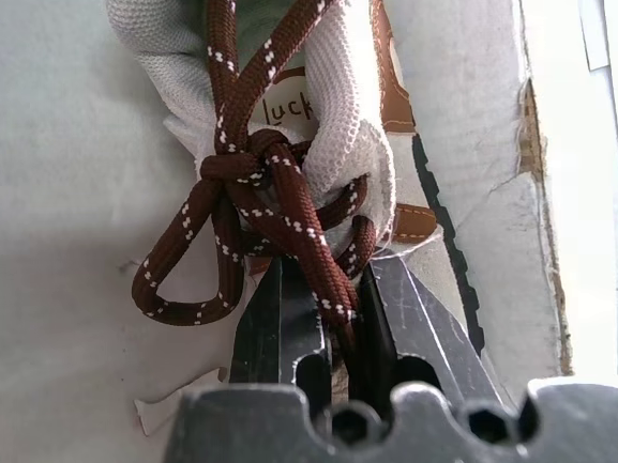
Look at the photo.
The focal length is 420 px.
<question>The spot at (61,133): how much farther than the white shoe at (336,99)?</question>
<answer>It's 2.7 centimetres deeper.</answer>
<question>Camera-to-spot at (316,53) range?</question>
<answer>7.5 centimetres, roughly.</answer>
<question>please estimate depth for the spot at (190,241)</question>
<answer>The camera is 7.6 centimetres from the spot at (190,241).</answer>
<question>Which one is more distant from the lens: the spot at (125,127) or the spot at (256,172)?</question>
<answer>The spot at (125,127), it's more distant.</answer>
